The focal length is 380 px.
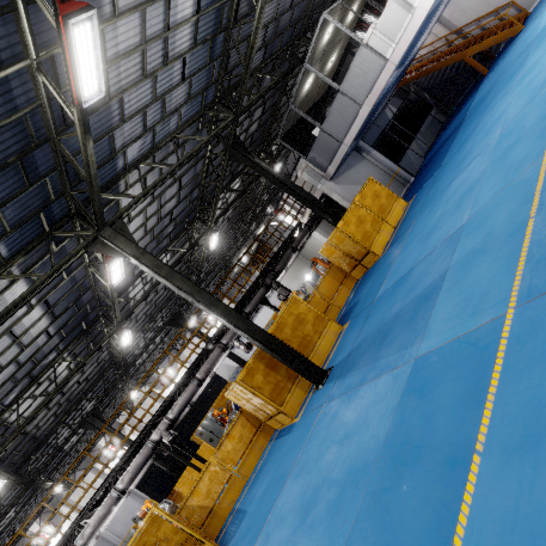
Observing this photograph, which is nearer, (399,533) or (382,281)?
(399,533)

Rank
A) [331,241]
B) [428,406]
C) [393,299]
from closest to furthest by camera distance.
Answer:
[428,406]
[393,299]
[331,241]

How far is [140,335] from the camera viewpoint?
88.2 ft

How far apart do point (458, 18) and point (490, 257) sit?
75.8ft

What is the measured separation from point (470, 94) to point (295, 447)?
2268 centimetres

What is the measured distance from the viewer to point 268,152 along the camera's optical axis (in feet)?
95.2

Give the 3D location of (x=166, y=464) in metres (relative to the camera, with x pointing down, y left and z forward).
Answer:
(11.53, 6.33, 22.21)

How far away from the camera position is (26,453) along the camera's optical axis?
810 inches

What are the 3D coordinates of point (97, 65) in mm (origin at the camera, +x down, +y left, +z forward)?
(-3721, 3161, 7608)

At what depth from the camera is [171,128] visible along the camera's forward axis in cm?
1463

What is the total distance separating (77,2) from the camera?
6814mm

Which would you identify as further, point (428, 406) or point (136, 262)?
point (136, 262)

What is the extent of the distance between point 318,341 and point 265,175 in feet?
26.1

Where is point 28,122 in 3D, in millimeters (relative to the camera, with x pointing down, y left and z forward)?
(-3151, 5206, 8904)

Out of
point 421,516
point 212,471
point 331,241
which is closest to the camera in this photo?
point 421,516

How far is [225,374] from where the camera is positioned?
41.4 meters

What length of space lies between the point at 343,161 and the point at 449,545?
774 inches

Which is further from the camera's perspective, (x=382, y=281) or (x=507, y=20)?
(x=507, y=20)

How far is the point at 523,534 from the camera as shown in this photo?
260 centimetres

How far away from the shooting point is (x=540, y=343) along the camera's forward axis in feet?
12.5

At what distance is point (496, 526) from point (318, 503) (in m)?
3.98

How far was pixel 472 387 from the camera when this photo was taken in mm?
4383

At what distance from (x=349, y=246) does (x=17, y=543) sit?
35646mm
